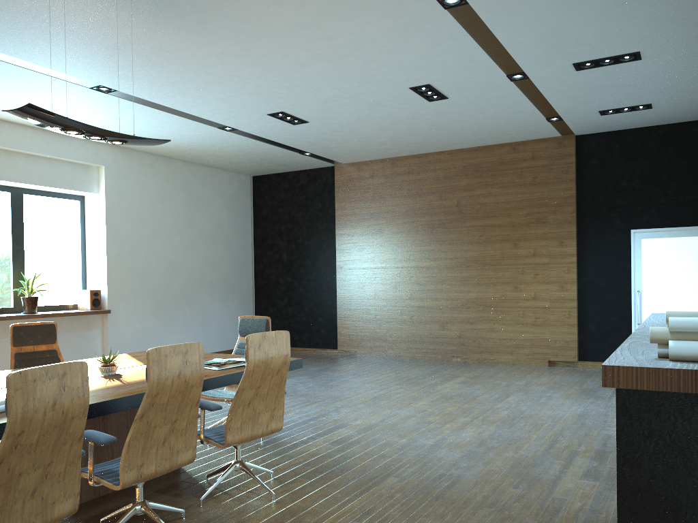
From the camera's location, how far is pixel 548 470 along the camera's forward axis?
454 centimetres

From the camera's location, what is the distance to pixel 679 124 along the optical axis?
352 inches

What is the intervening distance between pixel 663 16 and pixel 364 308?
7.21m

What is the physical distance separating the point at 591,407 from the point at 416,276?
475cm

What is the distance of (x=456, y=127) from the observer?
902cm

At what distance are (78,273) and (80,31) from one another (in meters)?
5.26

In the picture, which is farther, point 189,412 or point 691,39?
point 691,39

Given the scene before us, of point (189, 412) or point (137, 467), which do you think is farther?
point (189, 412)

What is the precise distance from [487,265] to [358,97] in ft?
13.5

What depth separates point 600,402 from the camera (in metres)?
6.94

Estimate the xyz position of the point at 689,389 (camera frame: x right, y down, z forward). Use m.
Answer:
(0.79, 0.23, 1.39)

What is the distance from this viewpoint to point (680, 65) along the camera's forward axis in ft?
21.4

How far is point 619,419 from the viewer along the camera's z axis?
4.91 feet

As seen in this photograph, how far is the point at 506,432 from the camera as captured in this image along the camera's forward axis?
566cm

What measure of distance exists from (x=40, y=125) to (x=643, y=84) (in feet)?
21.2

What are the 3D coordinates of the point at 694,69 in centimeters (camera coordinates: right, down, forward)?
(379, -242, 663)

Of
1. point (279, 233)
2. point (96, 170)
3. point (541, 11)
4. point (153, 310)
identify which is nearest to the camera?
point (541, 11)

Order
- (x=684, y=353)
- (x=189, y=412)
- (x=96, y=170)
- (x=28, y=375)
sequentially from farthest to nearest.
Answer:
1. (x=96, y=170)
2. (x=189, y=412)
3. (x=28, y=375)
4. (x=684, y=353)

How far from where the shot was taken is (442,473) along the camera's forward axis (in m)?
4.51

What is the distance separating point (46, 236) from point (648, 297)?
30.5ft

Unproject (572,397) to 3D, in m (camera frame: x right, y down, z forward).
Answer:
(2.69, 1.30, 7.28)

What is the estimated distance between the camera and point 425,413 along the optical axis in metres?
6.56

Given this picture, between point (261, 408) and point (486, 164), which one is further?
point (486, 164)
